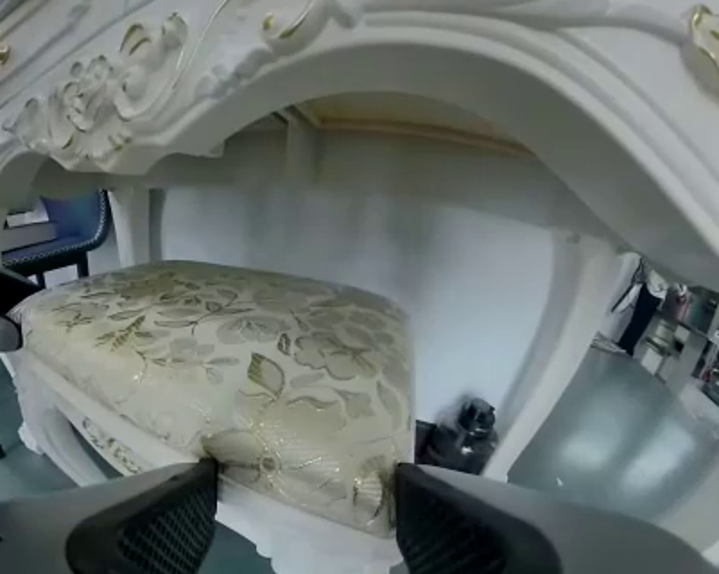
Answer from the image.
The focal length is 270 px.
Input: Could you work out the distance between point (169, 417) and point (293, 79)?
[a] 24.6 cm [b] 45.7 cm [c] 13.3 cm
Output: [c] 13.3 cm
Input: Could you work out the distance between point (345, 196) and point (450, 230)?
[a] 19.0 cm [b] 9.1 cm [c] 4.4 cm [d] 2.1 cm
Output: [a] 19.0 cm
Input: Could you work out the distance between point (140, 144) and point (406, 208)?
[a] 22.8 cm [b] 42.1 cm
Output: [b] 42.1 cm
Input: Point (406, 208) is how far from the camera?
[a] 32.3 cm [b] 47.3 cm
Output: [b] 47.3 cm
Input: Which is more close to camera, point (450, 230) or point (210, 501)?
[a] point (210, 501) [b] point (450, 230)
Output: [a] point (210, 501)
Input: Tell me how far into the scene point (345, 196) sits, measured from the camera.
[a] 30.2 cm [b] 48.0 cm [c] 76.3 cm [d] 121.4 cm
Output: [b] 48.0 cm
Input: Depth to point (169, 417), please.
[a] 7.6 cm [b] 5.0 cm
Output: [a] 7.6 cm
